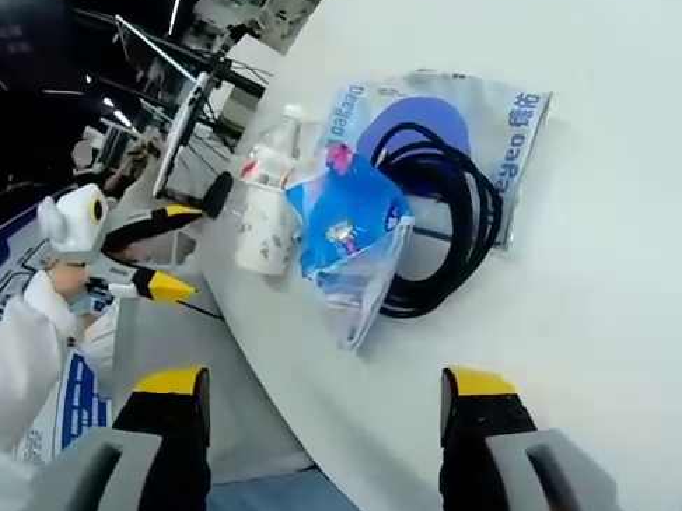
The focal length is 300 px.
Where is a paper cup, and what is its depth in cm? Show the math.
Position in the image: (266, 234)
Edges: (260, 273), (275, 188)
Size in the image = sqrt((275 - 260)**2 + (273 - 188)**2) = 86 px
Physical size ~ 8.2 cm
Distance = focal length * physical size / size in the image = 300 * 8.2 / 86 = 28.6 cm
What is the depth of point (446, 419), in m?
0.084
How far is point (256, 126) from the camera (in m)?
0.569
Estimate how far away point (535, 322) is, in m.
0.118
